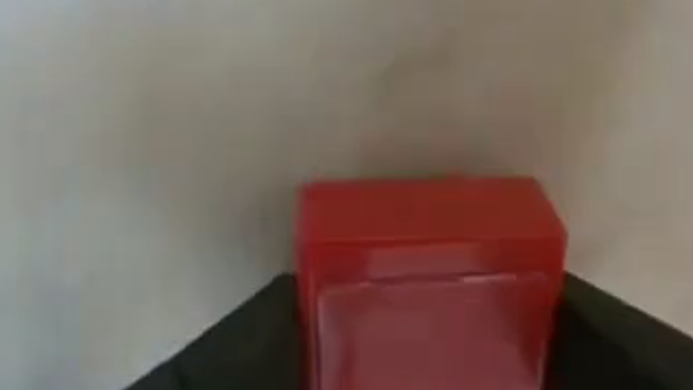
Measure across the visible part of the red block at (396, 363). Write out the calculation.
True span ≈ 3.2 cm
Endpoints: (308, 368), (543, 356)
Apparent span = √((543 - 308)² + (368 - 356)²) = 235 px
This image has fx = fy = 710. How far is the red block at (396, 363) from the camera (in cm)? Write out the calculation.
Distance from the camera = focal length · true span / apparent span = 710 · 3.2 / 235 = 9.7 cm
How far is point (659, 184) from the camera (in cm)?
10.9
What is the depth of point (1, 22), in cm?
8.8
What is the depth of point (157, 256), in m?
0.105
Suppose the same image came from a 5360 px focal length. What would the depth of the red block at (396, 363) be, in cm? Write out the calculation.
Distance from the camera = focal length · true span / apparent span = 5360 · 3.2 / 235 = 73.0 cm
